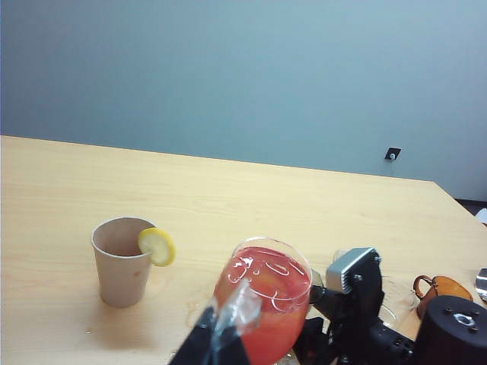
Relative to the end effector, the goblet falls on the right.
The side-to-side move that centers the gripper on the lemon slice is 3.8 inches to the left.
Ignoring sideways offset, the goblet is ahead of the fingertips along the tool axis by 4.3 inches.
